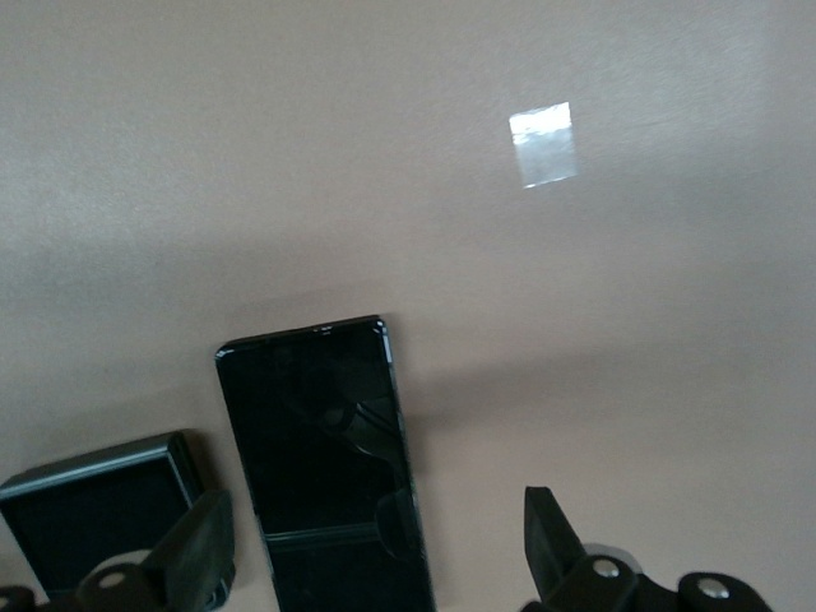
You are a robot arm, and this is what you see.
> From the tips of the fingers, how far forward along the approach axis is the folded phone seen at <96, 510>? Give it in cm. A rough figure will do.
About 4cm.
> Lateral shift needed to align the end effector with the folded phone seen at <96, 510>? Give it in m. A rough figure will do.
Left by 0.12m.
